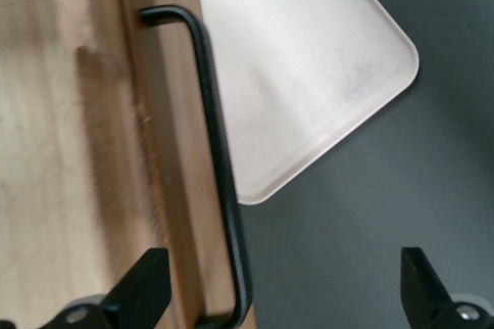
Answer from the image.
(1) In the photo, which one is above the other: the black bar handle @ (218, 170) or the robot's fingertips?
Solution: In the photo, the black bar handle @ (218, 170) is above the robot's fingertips.
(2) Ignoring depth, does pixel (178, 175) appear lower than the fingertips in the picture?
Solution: No.
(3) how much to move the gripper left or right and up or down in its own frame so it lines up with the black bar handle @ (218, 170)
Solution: Go 1.3 inches to the left and 1.0 inches up.
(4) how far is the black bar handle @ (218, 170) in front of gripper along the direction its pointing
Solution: 1.4 inches forward.
